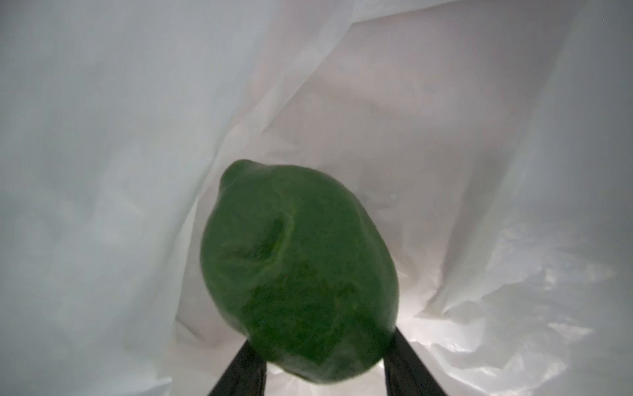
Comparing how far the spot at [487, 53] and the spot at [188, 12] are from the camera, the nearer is the spot at [487, 53].
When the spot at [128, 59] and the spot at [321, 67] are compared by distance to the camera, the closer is the spot at [321, 67].
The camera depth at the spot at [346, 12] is 12.2cm.
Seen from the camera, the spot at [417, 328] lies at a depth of 14.0cm.
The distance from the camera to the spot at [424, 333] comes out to 13.9cm.
